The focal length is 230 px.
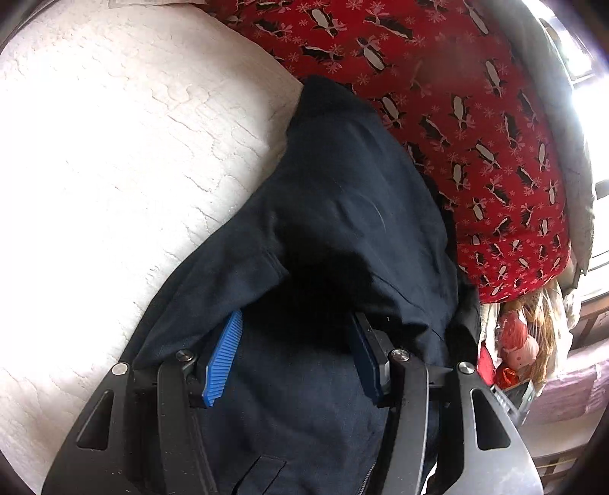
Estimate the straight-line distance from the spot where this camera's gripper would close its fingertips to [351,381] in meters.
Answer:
0.063

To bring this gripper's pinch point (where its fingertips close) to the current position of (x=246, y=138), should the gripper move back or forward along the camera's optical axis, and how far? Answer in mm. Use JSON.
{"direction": "forward", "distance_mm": 27}

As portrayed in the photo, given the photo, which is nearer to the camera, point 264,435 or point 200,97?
point 264,435

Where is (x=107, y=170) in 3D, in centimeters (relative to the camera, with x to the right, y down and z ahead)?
(-10.4, -4.4, 9.4)

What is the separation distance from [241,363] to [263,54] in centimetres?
35.4

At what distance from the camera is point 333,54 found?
22.8cm

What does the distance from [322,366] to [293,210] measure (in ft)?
0.298

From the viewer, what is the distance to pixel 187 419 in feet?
0.147

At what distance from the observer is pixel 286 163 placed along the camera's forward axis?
0.131 m

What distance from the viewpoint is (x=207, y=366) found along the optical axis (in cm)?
6.8

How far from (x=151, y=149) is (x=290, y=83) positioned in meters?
0.204

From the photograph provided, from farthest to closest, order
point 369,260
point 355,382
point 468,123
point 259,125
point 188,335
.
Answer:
point 468,123, point 259,125, point 355,382, point 369,260, point 188,335

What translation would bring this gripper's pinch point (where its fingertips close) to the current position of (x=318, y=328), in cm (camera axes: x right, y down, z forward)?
(1.5, 1.1, 0.2)

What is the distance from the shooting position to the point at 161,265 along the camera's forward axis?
106 mm

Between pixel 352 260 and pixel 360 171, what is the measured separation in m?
0.054

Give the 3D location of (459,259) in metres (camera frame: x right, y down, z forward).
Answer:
(0.353, 0.019, 0.408)

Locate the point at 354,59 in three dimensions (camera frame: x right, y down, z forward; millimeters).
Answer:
(80, -251, 224)

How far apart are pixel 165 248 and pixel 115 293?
3.6 cm

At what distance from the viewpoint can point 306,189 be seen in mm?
113

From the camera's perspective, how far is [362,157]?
0.128 m

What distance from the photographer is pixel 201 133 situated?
0.136 m

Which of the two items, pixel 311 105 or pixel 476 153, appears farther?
pixel 476 153

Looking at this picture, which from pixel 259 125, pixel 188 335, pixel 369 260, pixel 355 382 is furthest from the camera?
pixel 259 125

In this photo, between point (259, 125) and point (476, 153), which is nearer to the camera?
point (259, 125)

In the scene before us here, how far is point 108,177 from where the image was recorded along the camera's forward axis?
0.095 m

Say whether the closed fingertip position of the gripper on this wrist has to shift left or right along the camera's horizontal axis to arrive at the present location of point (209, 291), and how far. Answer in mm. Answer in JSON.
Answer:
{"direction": "left", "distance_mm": 35}

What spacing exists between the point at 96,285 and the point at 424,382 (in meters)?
0.142
